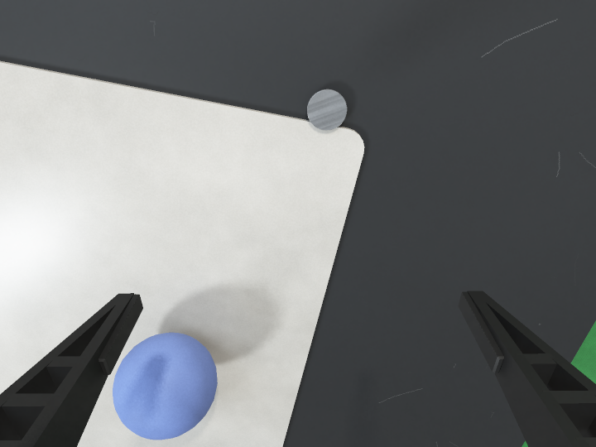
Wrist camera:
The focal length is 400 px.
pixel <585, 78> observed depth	7.1 in
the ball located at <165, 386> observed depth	7.9 in
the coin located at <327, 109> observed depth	7.2 in
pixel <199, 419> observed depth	8.5 in
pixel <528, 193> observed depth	8.2 in
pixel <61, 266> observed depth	8.8 in
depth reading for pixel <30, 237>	8.5 in
